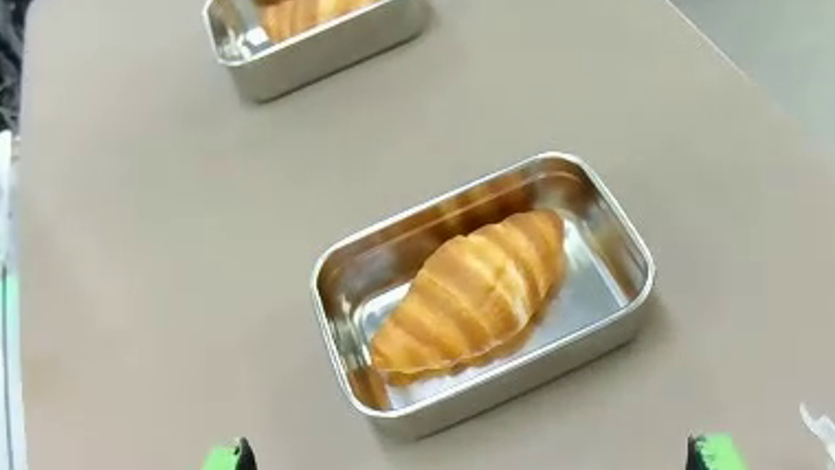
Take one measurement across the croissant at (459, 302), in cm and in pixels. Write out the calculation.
Physical span ≈ 12.4 cm
Opposite edges: (373, 337), (563, 261)
Span in pixels = sqrt((563 - 373)^2 + (337 - 261)^2) = 205 px
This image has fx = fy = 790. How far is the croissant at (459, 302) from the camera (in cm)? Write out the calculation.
Depth = focal length * physical span / span in pixels = 790 * 12.4 / 205 = 47.8 cm
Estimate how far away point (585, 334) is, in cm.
41.1
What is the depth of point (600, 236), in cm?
49.4
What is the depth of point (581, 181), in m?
0.485
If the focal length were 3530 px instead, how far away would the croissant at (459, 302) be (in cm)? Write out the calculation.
Depth = focal length * physical span / span in pixels = 3530 * 12.4 / 205 = 213.5 cm
